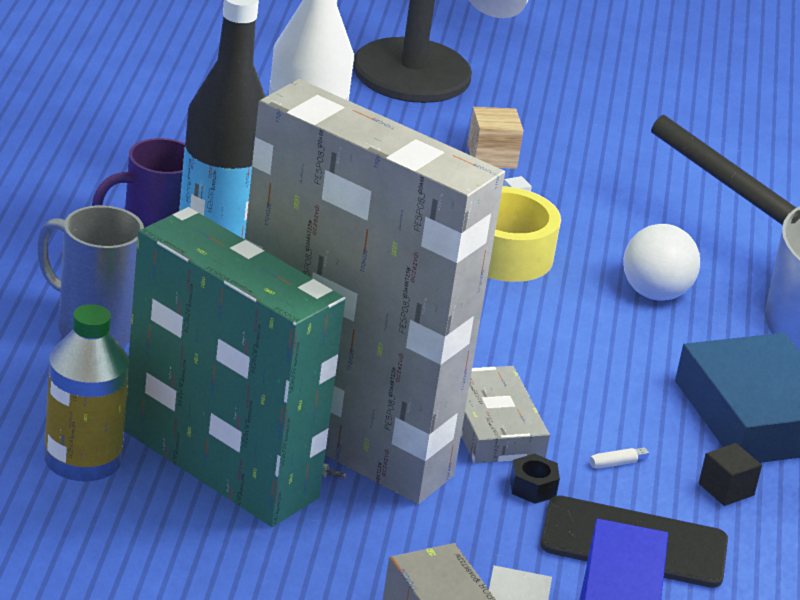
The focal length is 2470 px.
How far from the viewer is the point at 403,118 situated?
2.632 meters

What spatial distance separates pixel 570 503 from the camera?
209.4cm

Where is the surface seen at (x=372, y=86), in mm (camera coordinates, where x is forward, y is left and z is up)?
(2670, 30, 230)

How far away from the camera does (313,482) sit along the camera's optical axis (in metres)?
2.051

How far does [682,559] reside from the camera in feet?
6.722

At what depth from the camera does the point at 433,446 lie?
6.746 ft

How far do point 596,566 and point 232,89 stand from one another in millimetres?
565

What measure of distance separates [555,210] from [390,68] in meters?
0.360

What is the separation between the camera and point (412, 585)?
1881 millimetres

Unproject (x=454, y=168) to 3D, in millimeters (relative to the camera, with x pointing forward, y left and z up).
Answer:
(1946, -43, 103)

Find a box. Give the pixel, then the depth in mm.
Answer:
(501, 418), 2153 mm

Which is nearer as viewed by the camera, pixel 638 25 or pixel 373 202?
pixel 373 202

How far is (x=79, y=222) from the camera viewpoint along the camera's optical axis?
2203 mm

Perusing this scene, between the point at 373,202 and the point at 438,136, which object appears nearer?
the point at 373,202

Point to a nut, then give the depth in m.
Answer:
[534, 478], 2.096 m

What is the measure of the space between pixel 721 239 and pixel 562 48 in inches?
16.06

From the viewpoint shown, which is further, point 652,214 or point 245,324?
point 652,214

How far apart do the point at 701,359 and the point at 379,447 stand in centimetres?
33.8

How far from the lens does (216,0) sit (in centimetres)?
280.8
